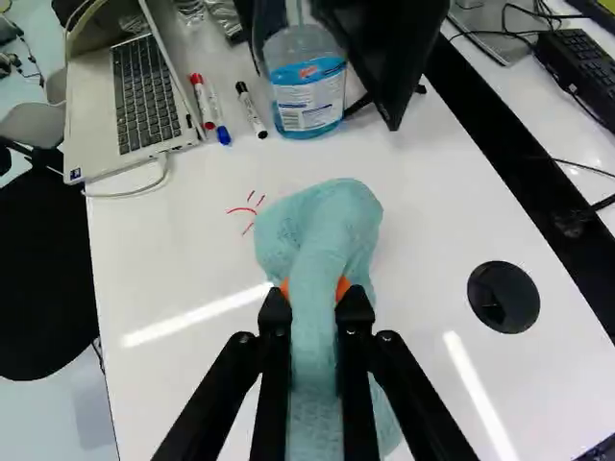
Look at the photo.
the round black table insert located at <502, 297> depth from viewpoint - 28.8 cm
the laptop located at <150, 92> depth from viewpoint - 39.7 cm
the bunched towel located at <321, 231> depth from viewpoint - 13.6 cm
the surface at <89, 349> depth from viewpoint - 102.4 cm
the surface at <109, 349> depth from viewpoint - 29.2 cm
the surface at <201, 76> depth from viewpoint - 40.7 cm
